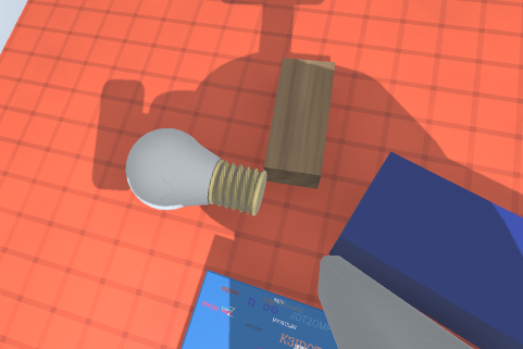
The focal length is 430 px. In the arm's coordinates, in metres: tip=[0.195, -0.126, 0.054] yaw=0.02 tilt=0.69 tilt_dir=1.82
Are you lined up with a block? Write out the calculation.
Block: pixel (299, 123)
Where the gripper would land if it went straight down: (207, 297)
Error right in the image ≈ 0.052 m
Error up in the image ≈ 0.091 m
Image right, in the arm's axes = (cos(yaw), sin(yaw)) = (cos(0.02), sin(0.02)) = (1.000, 0.020)
Image up, in the arm's axes = (-sin(yaw), cos(yaw)) = (-0.020, 1.000)
Move = error right * image right + error up * image up = 0.052 * (1.000, 0.020) + 0.091 * (-0.020, 1.000) = (0.050, 0.092) m
Target = tip + move = (0.195, -0.126) + (0.050, 0.092) = (0.245, -0.034) m
Length of the move = sqrt(0.050^2 + 0.092^2) = 0.105 m
Lined up (within 0.02 m)? 0.105 >= 0.02, so no
